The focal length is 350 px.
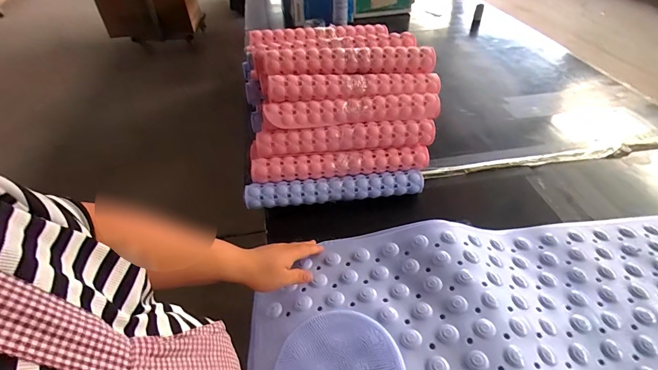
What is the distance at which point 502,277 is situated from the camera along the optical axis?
53.3cm

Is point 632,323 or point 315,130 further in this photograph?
point 315,130

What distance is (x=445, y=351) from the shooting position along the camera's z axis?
0.453m

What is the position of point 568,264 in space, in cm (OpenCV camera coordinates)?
(39.7, 13.1, 56.8)

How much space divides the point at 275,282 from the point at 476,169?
0.563m

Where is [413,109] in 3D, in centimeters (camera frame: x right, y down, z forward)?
(17.9, -15.9, 72.9)

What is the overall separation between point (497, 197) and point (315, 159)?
1.339 feet

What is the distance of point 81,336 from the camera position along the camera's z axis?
0.663 ft

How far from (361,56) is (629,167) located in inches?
27.39

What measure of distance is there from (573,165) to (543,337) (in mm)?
535

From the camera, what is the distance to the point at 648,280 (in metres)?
0.541

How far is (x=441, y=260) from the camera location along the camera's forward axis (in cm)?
54.2

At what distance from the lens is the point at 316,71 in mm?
750

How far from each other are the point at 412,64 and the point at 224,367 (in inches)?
26.99

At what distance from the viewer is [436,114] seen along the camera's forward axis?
2.444ft

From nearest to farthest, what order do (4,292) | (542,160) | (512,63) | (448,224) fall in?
(4,292) < (448,224) < (542,160) < (512,63)

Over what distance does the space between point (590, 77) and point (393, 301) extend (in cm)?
113.5

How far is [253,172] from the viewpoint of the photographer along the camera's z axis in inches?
28.46

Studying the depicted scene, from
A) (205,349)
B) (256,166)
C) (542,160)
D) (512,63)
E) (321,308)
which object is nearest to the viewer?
(205,349)

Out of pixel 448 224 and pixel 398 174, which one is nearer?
pixel 448 224

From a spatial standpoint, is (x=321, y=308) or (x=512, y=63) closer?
(x=321, y=308)

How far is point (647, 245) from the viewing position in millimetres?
596

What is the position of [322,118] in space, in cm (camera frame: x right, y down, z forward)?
(-1.4, -13.7, 71.2)
